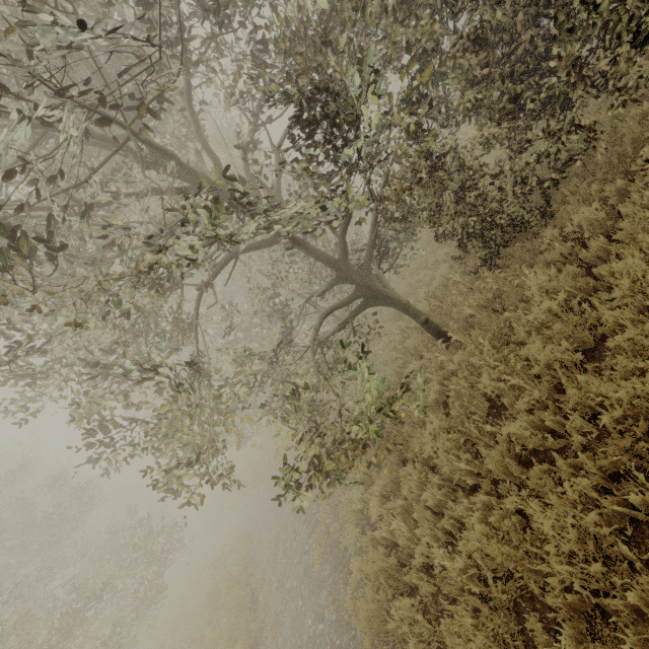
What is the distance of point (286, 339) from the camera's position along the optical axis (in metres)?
8.48

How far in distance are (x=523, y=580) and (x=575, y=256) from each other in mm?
4549

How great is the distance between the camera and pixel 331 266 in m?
6.61

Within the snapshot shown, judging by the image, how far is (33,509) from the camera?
13.8 meters

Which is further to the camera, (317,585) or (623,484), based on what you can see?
(317,585)

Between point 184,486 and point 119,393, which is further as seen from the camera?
point 119,393

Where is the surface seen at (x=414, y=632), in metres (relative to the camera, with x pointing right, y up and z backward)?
(1.11, -3.79, -4.00)

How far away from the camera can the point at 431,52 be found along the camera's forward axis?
4898 mm

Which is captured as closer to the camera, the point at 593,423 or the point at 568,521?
the point at 568,521

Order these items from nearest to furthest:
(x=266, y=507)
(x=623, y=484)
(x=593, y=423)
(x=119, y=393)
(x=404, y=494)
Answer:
(x=623, y=484)
(x=593, y=423)
(x=119, y=393)
(x=404, y=494)
(x=266, y=507)

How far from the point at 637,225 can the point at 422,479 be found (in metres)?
4.71

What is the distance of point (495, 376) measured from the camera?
462 cm

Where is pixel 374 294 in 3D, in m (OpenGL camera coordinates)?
(1.01, 0.60, -6.56)

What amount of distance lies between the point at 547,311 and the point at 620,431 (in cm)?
176

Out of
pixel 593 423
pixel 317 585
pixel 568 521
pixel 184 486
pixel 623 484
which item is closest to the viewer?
pixel 568 521

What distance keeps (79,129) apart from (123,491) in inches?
1369

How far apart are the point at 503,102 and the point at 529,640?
6.14 m

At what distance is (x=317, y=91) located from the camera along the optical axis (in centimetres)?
333

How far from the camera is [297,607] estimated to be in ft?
23.1

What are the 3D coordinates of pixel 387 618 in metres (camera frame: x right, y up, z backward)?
(0.78, -3.61, -3.99)

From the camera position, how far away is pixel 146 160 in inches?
203

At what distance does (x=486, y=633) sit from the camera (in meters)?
3.06

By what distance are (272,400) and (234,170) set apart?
21.2ft
